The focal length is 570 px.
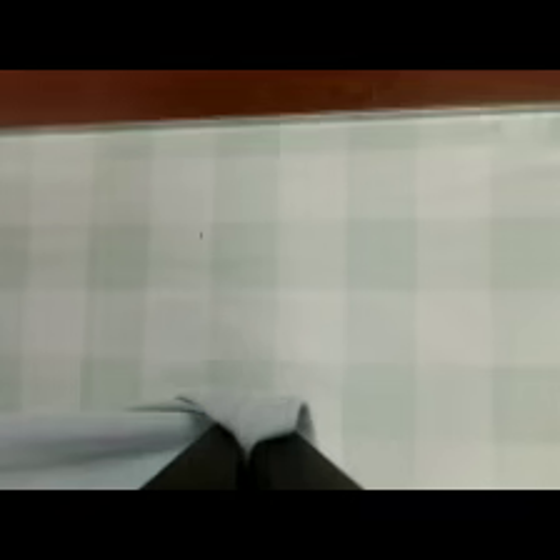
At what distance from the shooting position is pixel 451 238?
0.313 metres

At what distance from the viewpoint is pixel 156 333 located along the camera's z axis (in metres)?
0.333

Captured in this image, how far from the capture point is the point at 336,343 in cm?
31.7

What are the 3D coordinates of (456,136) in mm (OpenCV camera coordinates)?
(120, -98, 322)

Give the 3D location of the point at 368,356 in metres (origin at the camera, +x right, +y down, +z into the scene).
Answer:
(0.069, 0.024, 0.314)

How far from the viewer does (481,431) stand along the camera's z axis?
301 mm

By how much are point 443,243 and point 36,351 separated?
24.3 cm

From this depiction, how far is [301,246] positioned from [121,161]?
0.402 ft

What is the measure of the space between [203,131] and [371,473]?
21.9 centimetres

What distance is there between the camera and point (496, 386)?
302 mm

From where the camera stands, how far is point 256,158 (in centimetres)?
33.3

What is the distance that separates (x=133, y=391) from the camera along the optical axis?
0.333 m

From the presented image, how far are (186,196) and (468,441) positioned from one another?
8.16 inches

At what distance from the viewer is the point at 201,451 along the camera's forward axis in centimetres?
15.4

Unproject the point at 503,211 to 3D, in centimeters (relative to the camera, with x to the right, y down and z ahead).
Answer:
(14.1, -5.4, 31.0)

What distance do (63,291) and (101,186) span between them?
6.7 centimetres

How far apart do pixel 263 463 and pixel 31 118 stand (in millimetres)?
293

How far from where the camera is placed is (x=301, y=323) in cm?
32.1
